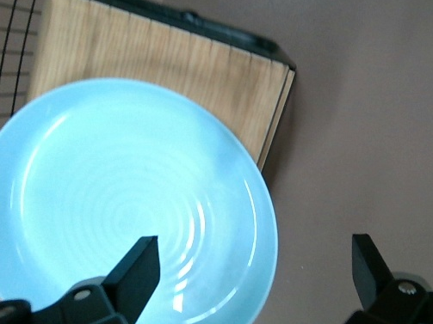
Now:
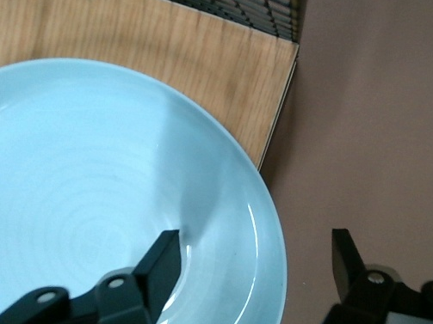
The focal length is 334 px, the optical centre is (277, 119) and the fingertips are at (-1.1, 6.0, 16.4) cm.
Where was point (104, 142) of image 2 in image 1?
[137, 141]
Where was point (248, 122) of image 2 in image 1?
[249, 126]
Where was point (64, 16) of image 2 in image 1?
[109, 44]
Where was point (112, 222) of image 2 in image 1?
[143, 203]
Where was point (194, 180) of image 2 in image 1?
[207, 172]
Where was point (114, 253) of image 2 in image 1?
[144, 227]
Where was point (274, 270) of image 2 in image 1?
[266, 256]
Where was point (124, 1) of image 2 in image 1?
[154, 32]
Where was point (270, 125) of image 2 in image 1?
[266, 128]
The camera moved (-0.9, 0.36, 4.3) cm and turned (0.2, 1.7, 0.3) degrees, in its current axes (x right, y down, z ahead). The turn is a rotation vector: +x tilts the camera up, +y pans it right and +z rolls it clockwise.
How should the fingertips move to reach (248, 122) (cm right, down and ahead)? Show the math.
Same point in image 1: (249, 126)
Lens distortion: small
Without the rotation = (249, 126) rotated by (-0.2, -1.7, -0.3) degrees = (239, 127)
Disparity in x = 239 - 248 = -9 px, too small to triangulate
Depth by eye ≈ 15.2 cm
Right of the camera = (x - centre x) × depth / focal length = (248 - 277) × 15.2 / 334 = -1.3 cm
Down from the camera = (y - centre y) × depth / focal length = (122 - 119) × 15.2 / 334 = 0.1 cm
Offset = (right, down, depth) - fingertips = (-1.3, 0.1, 15.2) - (-1.1, 6.0, 16.4) = (-0.2, -5.9, -1.2) cm
Would closing now pinch that exact spot? no
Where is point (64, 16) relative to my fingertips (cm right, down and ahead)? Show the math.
Same point in image 1: (109, 44)
Lens distortion: small
Without the rotation = (109, 44) rotated by (-0.2, -1.7, -0.3) degrees = (96, 45)
Disparity in x = 96 - 64 = 32 px
Pixels from centre = 96 - 277 = -181 px
Depth = (focal length × move right - pixels from centre × move ahead) / disparity = (334 × (-0.9) - (-181) × 4.3) / 32 = (-300.6 - (-778.3)) / 32 = 477.7 / 32 = 14.9 cm
Right of the camera = (x - centre x) × depth / focal length = (64 - 277) × 14.9 / 334 = -9.5 cm
Down from the camera = (y - centre y) × depth / focal length = (16 - 119) × 14.9 / 334 = -4.6 cm
Offset = (right, down, depth) - fingertips = (-9.5, -4.6, 14.9) - (-1.1, 6.0, 16.4) = (-8.4, -10.6, -1.5) cm
Would closing now pinch that exact spot? no
